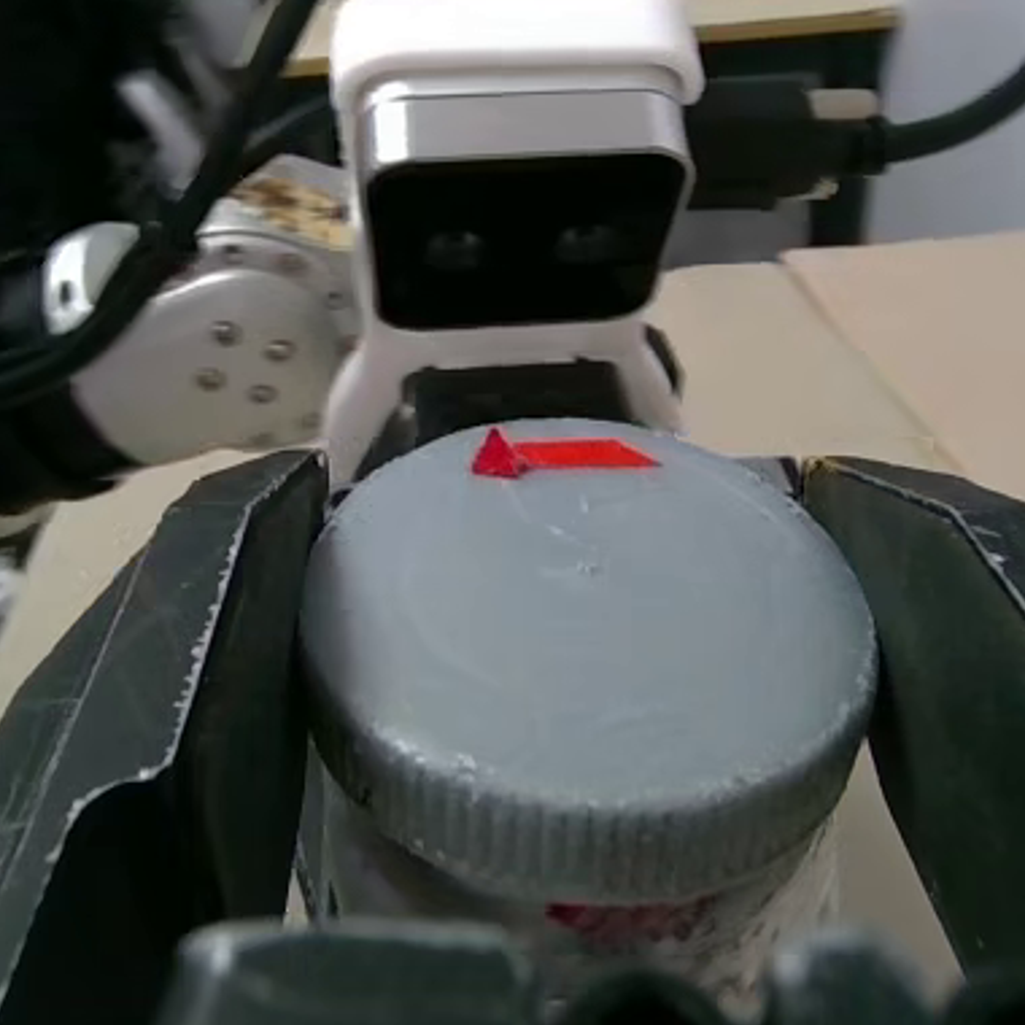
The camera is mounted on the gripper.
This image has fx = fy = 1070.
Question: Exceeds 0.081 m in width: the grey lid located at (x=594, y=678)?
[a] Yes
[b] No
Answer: b

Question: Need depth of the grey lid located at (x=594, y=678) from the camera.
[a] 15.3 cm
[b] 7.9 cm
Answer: b

